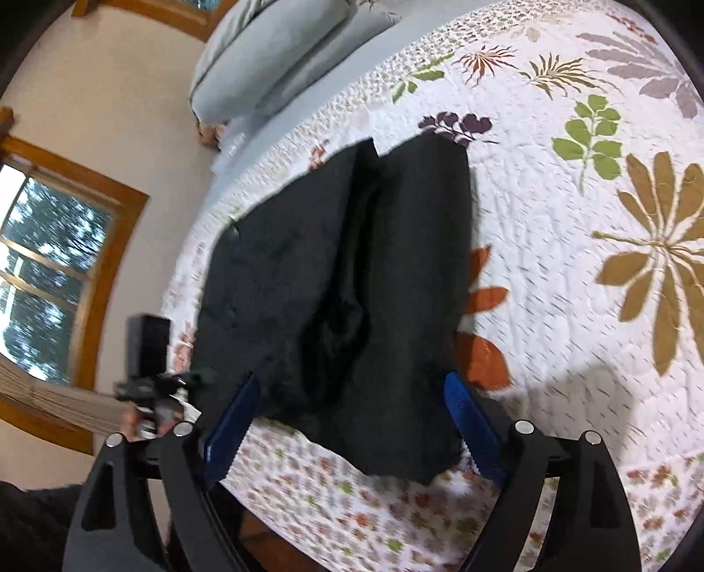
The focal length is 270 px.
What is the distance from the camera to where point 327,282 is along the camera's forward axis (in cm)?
18.5

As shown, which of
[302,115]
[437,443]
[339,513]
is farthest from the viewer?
[302,115]

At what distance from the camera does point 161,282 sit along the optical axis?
1374 mm

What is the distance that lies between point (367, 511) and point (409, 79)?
1.649ft

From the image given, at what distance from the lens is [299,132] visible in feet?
1.837

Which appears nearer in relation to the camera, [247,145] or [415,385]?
[415,385]

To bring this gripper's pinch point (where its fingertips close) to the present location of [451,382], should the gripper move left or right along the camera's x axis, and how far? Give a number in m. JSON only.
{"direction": "right", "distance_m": 0.041}

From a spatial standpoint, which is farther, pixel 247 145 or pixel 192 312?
pixel 247 145

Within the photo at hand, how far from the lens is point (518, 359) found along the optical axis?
12.2 cm

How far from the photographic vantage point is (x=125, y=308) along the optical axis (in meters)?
1.174

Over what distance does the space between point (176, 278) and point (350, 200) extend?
984mm

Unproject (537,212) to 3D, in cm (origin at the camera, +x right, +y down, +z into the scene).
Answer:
(11.6, -5.4, 13.3)

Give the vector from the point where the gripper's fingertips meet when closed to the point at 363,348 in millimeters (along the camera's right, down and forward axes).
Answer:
(7, -4, 49)

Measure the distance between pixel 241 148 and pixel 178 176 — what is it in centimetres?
103.1

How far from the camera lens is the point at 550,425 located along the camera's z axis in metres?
0.096

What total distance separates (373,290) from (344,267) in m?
0.026

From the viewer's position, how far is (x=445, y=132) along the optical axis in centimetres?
20.9

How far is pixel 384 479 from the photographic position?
0.508 feet

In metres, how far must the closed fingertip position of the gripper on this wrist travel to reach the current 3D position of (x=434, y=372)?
0.044

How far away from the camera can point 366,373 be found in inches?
6.62

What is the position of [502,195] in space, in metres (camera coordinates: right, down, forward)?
(0.104, -0.071, 0.155)

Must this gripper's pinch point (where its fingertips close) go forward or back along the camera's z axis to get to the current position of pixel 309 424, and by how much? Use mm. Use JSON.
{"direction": "forward", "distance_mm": 66}

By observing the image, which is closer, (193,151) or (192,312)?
(192,312)

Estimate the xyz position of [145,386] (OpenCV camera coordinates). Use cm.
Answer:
(-24.5, 10.4, 24.0)

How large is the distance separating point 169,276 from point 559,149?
1828mm

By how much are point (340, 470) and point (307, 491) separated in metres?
0.054

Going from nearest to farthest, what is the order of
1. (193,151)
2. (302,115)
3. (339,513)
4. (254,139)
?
(339,513), (302,115), (254,139), (193,151)
